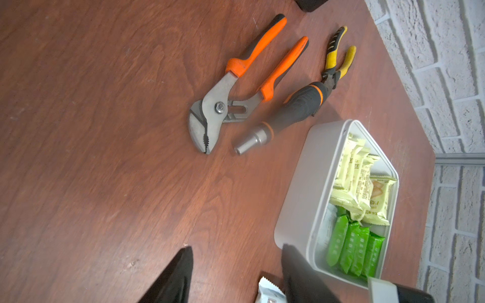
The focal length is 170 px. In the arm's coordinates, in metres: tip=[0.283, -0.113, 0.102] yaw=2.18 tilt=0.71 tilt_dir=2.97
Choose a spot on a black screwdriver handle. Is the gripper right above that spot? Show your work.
Black screwdriver handle: pixel (302, 104)
Going straight down, the gripper lands at: (193, 208)
Offset right in the image ≈ 0.124 m
Offset up in the image ≈ 0.109 m
Image right, in the arm's axes = (cos(yaw), sin(yaw)) = (cos(2.18), sin(2.18)) = (-0.572, 0.820)
Image up, in the arm's axes = (-sin(yaw), cos(yaw)) = (-0.820, -0.572)
Move = offset right × image right + offset up × image up = 0.124 × (-0.572, 0.820) + 0.109 × (-0.820, -0.572) = (-0.160, 0.039) m
Goal = tip + move = (0.283, -0.113) + (-0.160, 0.039) = (0.123, -0.074) m
Distance to move = √((-0.160)² + 0.039²) = 0.165 m
Lined up (within 0.02 m)? 0.165 ≥ 0.02, so no
